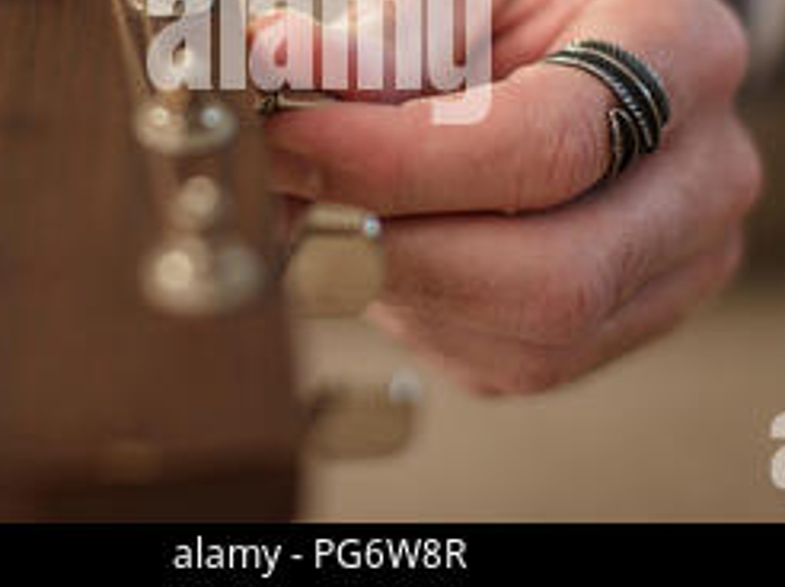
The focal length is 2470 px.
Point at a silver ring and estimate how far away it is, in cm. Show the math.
Location: (630, 97)
Edges: (588, 39), (652, 151)
Size in pixels = √((652 − 588)² + (151 − 39)²) = 129 px
Physical size ≈ 2.1 cm
Depth = focal length × physical size / size in pixels = 2470 × 2.1 / 129 = 40.2 cm
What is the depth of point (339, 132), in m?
0.378
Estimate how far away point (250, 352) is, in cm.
31.7
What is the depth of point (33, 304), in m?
0.323
